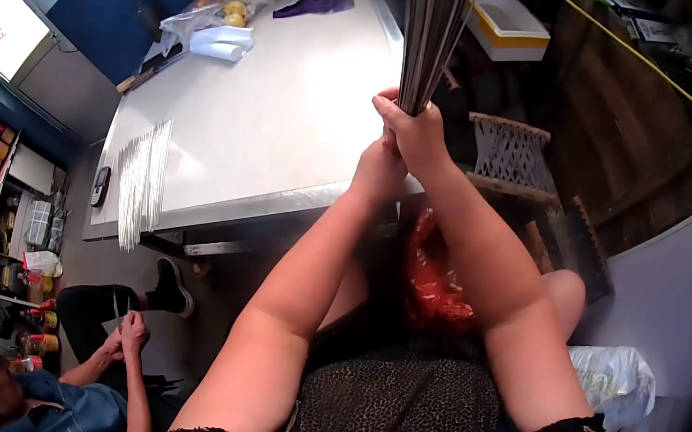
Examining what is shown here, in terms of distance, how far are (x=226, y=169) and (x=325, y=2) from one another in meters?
0.535

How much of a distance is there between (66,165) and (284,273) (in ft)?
7.093

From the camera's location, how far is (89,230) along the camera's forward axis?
52.1 centimetres

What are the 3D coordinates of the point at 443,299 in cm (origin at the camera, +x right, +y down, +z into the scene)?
(22.0, 18.5, 60.1)

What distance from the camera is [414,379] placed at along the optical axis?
271 millimetres

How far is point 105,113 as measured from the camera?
1319 mm

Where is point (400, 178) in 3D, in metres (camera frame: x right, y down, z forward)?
(0.076, -0.051, 0.392)

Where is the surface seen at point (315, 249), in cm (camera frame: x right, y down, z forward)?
(-3.6, 3.9, 33.7)

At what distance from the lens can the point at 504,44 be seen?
2.268 feet

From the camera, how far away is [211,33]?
60.5 centimetres

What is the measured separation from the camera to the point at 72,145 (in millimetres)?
1250

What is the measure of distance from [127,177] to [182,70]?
34.8cm

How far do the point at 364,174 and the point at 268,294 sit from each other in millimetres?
200

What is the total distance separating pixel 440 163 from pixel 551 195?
0.587m

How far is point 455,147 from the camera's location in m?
1.074

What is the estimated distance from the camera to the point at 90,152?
4.407ft

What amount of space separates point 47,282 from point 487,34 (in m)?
2.438

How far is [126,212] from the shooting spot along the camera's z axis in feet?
1.661
